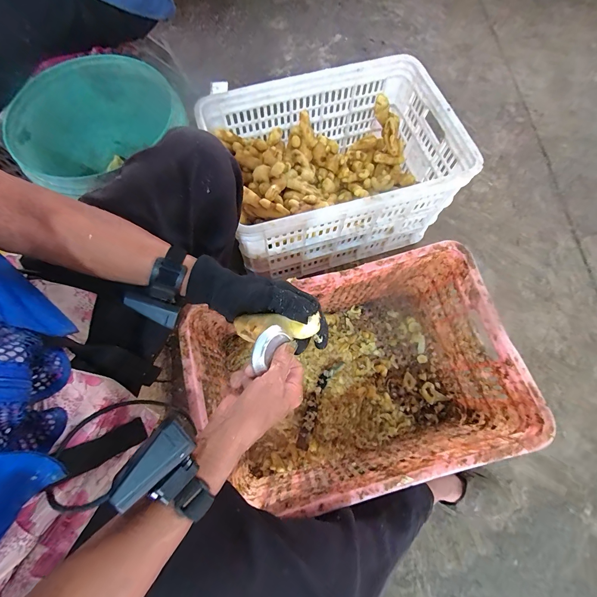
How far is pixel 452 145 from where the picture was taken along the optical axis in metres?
0.64

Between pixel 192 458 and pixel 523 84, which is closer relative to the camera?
pixel 192 458

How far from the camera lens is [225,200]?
0.43 m

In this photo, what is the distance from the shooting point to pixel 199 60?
1.10 m

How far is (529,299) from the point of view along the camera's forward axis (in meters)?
0.80

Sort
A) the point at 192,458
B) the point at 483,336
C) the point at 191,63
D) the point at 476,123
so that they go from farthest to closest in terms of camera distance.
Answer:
the point at 191,63 > the point at 476,123 > the point at 483,336 > the point at 192,458

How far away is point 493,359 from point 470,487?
0.28 m

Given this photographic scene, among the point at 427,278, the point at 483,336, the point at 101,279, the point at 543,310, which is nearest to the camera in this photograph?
the point at 101,279

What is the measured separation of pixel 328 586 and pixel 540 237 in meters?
0.98

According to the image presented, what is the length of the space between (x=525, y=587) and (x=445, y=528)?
18.3cm

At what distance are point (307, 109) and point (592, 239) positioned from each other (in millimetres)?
865

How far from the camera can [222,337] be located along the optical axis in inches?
26.40

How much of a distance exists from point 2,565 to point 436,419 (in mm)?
719

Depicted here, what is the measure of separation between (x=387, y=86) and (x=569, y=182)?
0.62m

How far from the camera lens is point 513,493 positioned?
652 millimetres

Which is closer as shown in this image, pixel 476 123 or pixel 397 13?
pixel 476 123

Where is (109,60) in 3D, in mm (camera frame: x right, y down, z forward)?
(-376, -473, 589)

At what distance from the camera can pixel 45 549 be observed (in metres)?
0.28

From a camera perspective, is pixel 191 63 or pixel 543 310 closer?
pixel 543 310

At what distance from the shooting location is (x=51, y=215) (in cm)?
30.7

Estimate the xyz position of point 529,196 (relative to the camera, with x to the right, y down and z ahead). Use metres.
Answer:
(0.691, -0.306, 0.888)

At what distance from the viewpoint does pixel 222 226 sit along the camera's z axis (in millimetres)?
441

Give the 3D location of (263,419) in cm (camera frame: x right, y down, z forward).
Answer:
(-3.4, 11.7, 28.7)
